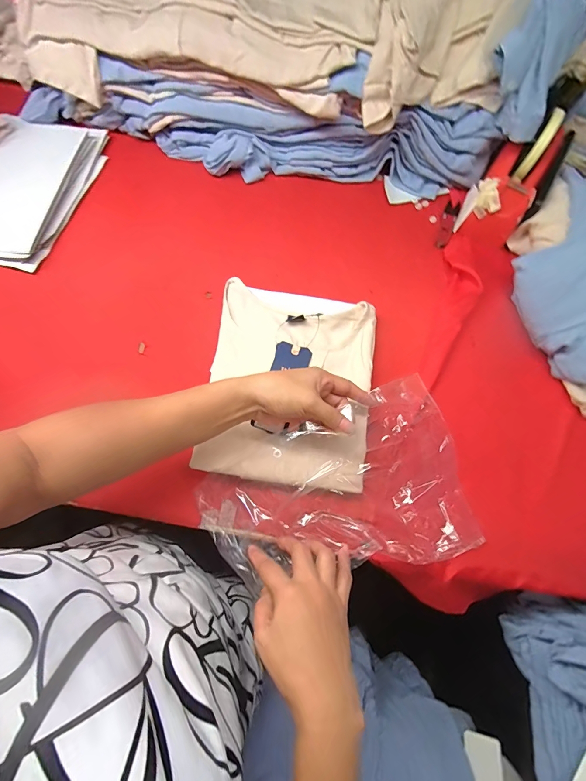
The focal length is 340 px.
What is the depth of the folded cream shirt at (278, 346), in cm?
42.7
